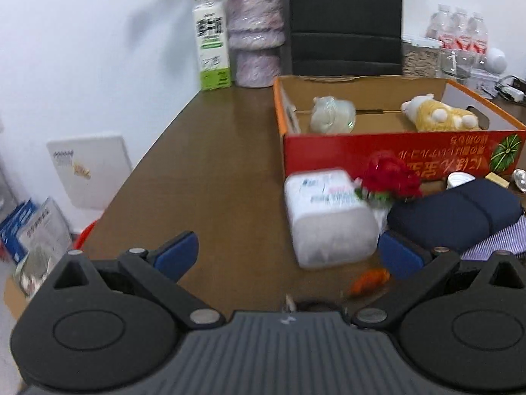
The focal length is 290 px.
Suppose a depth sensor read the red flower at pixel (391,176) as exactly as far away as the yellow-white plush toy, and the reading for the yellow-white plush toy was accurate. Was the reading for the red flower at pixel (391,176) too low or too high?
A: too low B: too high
B
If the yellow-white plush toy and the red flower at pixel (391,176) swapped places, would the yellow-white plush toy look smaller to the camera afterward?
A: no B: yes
A
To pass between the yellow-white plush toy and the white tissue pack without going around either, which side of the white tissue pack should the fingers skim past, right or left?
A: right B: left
A
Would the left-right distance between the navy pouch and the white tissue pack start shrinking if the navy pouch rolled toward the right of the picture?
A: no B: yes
A
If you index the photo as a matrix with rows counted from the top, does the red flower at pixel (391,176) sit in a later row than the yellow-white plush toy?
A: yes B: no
A
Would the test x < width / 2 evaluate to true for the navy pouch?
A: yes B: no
B
